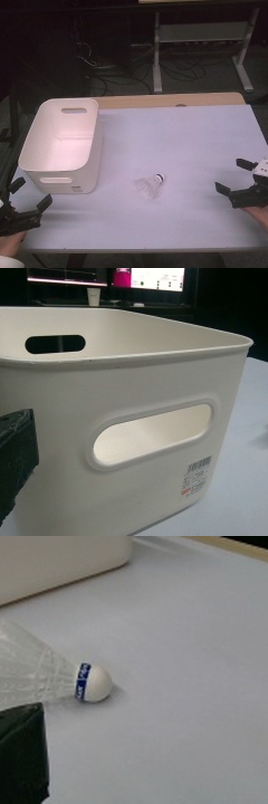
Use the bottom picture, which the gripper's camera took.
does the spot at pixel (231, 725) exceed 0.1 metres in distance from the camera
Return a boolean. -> true
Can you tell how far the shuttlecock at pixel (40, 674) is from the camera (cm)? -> 25.1 centimetres
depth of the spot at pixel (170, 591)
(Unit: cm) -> 41.4 centimetres
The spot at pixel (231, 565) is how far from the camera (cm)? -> 45.7 centimetres
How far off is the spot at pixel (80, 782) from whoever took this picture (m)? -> 0.216 metres
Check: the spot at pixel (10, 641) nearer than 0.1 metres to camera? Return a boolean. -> false
